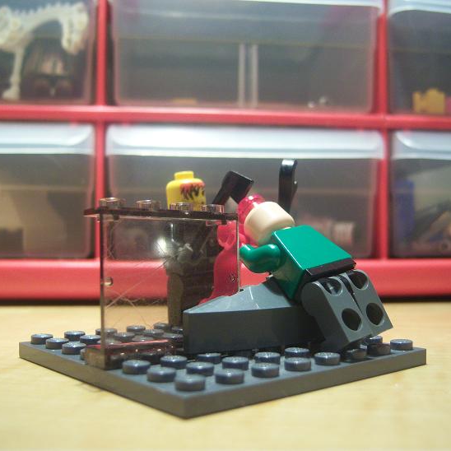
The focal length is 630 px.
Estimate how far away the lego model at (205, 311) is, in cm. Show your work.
Edges: (18, 355), (370, 278)
Real span: about 7.9 cm
Span in the image = sqrt((370 - 18)^2 + (355 - 278)^2) = 360 px
Distance = focal length * real span / span in the image = 630 * 7.9 / 360 = 13.8 cm
